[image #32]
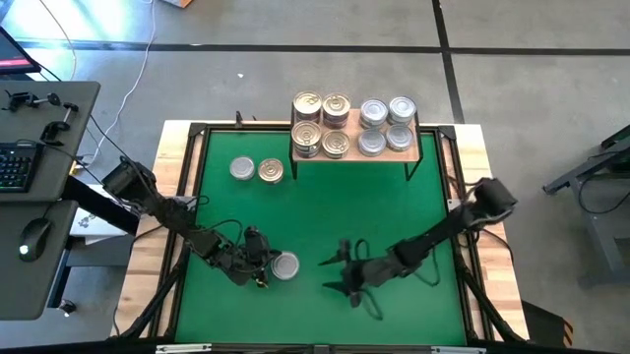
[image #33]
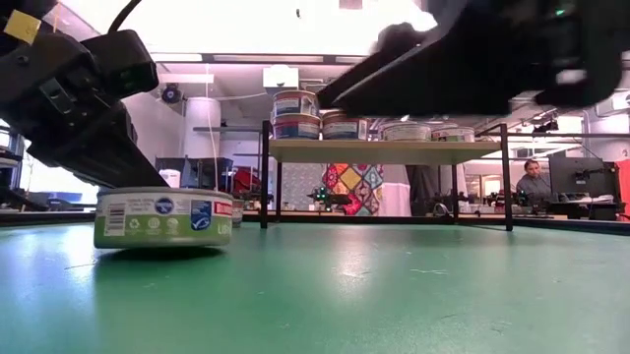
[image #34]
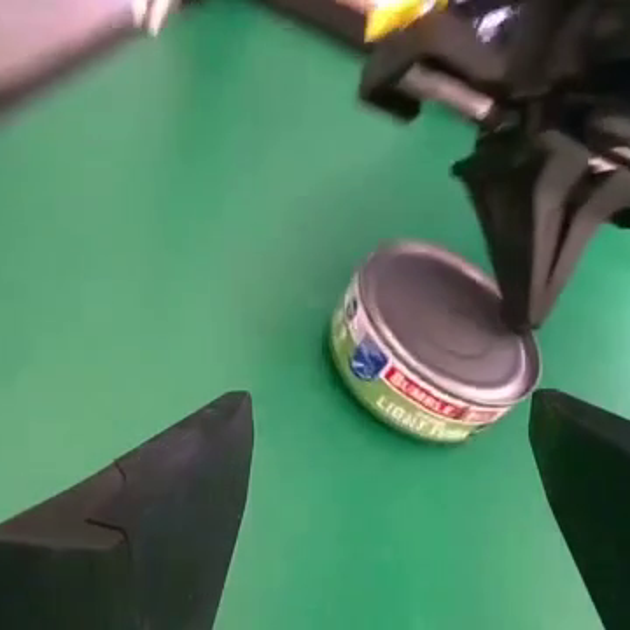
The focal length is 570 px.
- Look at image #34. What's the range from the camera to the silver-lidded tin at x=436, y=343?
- I'd estimate 21.3cm.
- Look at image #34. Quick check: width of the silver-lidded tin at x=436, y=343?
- Best guess: 7.9cm.
